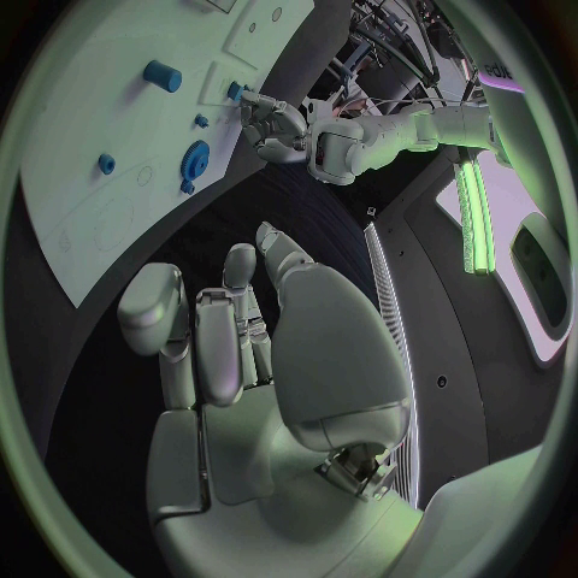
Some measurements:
Farther one, the spot at x=175, y=220 or the spot at x=310, y=228?
Answer: the spot at x=310, y=228
How much farther from the viewer is the spot at x=337, y=192 than the spot at x=417, y=387? A rough figure will do.
Answer: 1.7 meters
From where the camera sits, does the spot at x=412, y=166 lie nearer than the spot at x=282, y=193?
Answer: no
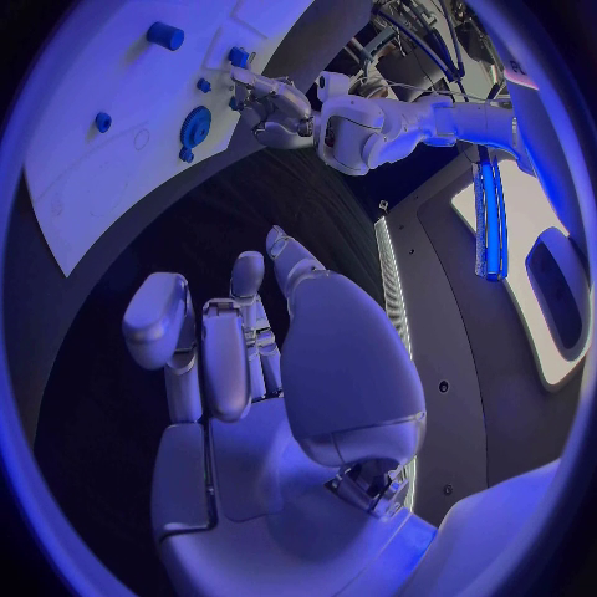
Farther one, the spot at x=402, y=224 or the spot at x=376, y=229?
Answer: the spot at x=376, y=229
How much farther from the viewer is the spot at x=379, y=190 than the spot at x=399, y=243? A rough figure will do.
Answer: 0.4 meters
From where the camera sits, does the spot at x=402, y=268 lie nearer than the spot at x=398, y=183?
Answer: yes
